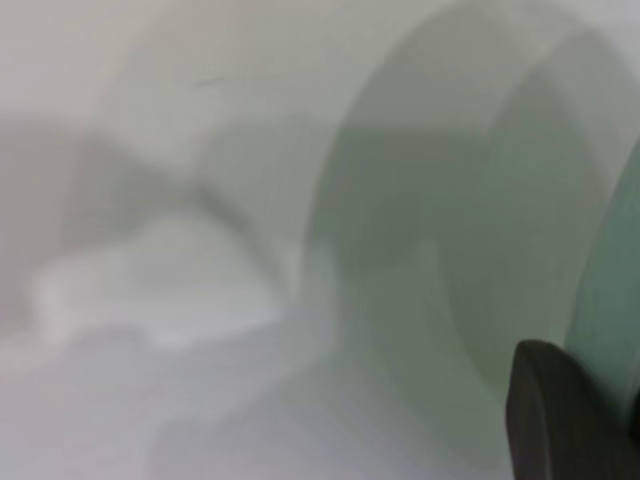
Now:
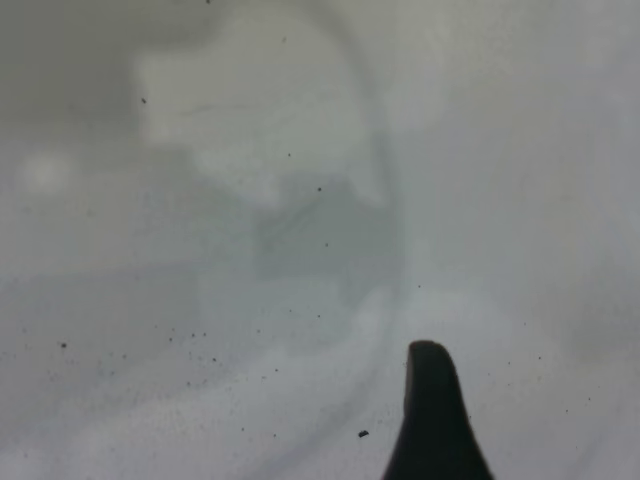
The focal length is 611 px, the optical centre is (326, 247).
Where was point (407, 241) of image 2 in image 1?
out of view
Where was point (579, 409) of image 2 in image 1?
out of view
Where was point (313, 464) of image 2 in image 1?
out of view
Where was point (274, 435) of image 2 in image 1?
out of view
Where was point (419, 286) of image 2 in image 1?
out of view
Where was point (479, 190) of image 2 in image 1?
out of view
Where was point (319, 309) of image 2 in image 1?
out of view
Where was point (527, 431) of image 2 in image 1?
out of view
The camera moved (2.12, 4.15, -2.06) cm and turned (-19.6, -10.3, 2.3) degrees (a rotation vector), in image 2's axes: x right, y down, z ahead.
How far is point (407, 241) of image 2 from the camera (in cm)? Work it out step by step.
Match in image 1: out of view, so can't triangulate
Estimated depth ~ 20.4 cm
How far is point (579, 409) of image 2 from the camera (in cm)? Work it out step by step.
Match in image 1: out of view, so can't triangulate
Estimated depth ~ 26.7 cm
